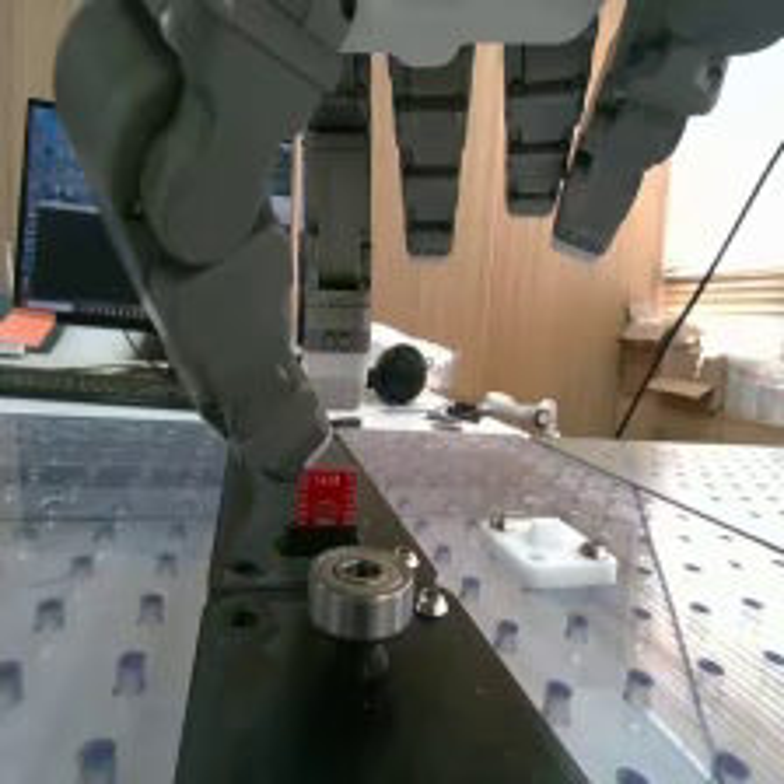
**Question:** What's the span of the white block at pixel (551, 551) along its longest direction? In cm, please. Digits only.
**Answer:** 4

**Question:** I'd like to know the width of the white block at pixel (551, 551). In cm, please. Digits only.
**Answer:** 3

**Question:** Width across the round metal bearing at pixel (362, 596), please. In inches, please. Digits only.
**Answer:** 1

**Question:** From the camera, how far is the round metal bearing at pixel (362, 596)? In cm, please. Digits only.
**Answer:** 10

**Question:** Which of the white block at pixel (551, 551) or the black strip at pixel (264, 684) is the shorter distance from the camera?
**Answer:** black strip

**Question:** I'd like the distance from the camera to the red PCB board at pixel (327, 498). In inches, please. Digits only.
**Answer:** 6

